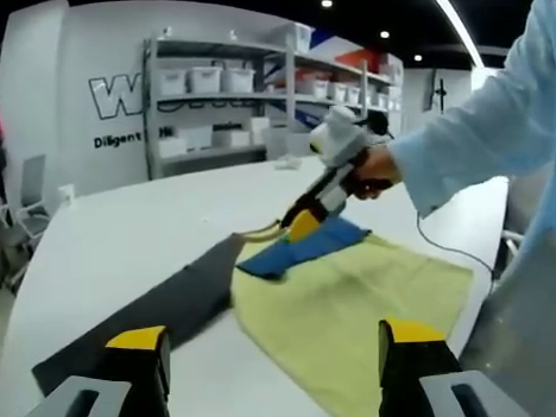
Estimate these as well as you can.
Of the white table at column 130, row 234 and the yellow shirt at column 355, row 305, the camera is closer to the yellow shirt.
The spot at pixel column 221, row 46 is farther from the camera than the dark grey template sheet at column 165, row 299 by 72 in.
The depth of the spot at pixel column 309, row 100 exceeds that of the spot at pixel column 222, row 361 by 102 in.
From the look of it, the spot at pixel column 212, row 152 is 91 in from the camera.
In camera coordinates, the spot at pixel column 208, row 155 has a depth of 90 in.
For the spot at pixel column 258, row 250 versus the spot at pixel column 471, row 182, closer to the camera is the spot at pixel column 471, row 182.
